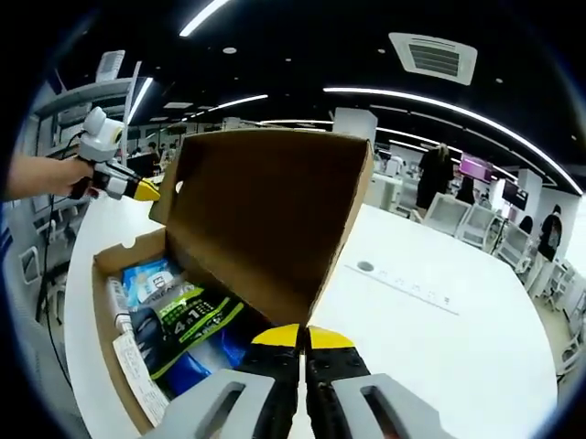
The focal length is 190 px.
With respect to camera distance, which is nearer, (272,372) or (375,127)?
(272,372)

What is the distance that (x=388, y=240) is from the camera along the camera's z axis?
1.884 ft

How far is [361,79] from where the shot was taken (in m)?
2.768

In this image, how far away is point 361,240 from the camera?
1.791 feet

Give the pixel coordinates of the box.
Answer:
(105,339)

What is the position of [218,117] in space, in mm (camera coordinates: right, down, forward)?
(-2818, -3985, 5220)

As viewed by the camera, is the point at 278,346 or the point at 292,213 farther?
the point at 292,213

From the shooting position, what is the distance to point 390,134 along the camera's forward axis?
527.9cm

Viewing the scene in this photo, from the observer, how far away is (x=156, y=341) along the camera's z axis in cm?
12.9

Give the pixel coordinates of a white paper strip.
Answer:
[137,375]

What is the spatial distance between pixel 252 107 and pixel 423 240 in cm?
655.6

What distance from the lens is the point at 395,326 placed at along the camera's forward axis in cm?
26.4

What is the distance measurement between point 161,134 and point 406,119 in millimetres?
7645

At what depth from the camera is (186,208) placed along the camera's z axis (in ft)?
0.812

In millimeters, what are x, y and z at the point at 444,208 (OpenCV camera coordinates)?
(1362, -252, 1478)

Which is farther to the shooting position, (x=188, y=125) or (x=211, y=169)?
(x=188, y=125)

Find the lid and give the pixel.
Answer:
(266, 210)

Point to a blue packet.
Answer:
(146, 279)

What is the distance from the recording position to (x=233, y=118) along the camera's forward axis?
5.405 metres

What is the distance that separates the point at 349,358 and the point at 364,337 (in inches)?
8.43

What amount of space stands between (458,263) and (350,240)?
39.7cm
